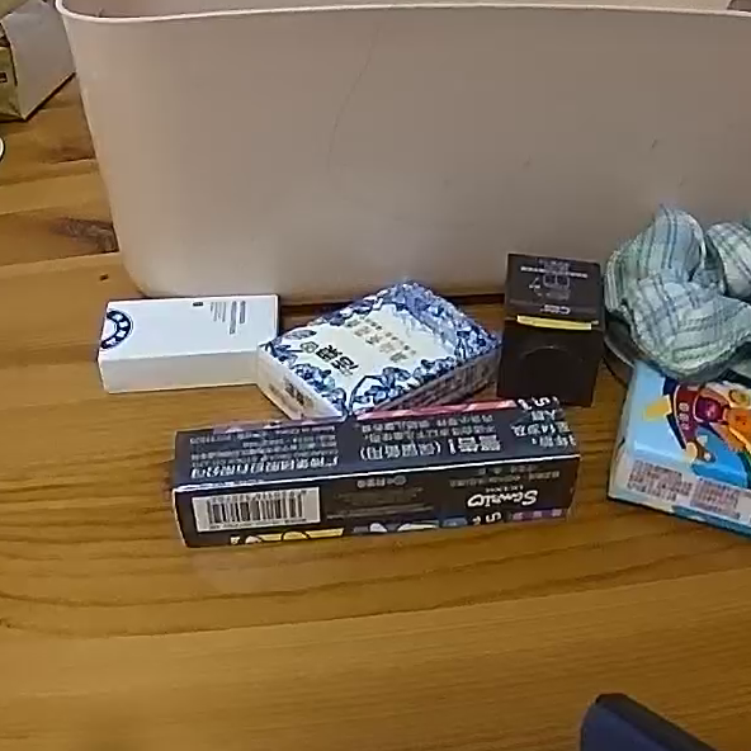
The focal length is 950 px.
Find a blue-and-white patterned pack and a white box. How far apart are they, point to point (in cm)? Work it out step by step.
Blue-and-white patterned pack: pixel (381, 350), depth ~ 29.4 cm
White box: pixel (187, 340), depth ~ 31.9 cm
Offset in the image plane ~ 6.4 cm
Depth offset = 31.9 - 29.4 = 2.5 cm
Straight-line distance = sqrt(offset in the image plane**2 + depth offset**2) = sqrt(6.4**2 + 2.5**2) = 6.9 cm
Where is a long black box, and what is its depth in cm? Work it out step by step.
Position in the image: (377, 483)
Edge pixels: (171, 491), (579, 457)
Size in pixels = sqrt((579 - 171)**2 + (491 - 457)**2) = 409 px
Actual size ~ 11.5 cm
Distance = focal length * actual size / size in pixels = 950 * 11.5 / 409 = 26.7 cm
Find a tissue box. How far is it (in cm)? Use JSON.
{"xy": [0, 27], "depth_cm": 47.2}
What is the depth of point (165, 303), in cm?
33.3
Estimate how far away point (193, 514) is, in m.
0.264
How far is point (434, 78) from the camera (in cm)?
26.9
